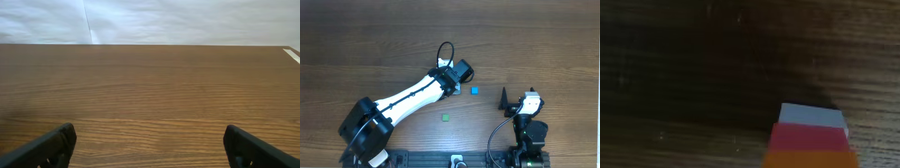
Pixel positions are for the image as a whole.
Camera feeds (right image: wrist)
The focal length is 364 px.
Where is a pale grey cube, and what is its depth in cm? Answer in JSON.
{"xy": [813, 114], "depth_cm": 14.6}
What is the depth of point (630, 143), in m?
0.158
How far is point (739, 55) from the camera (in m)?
0.154
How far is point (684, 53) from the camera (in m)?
0.154
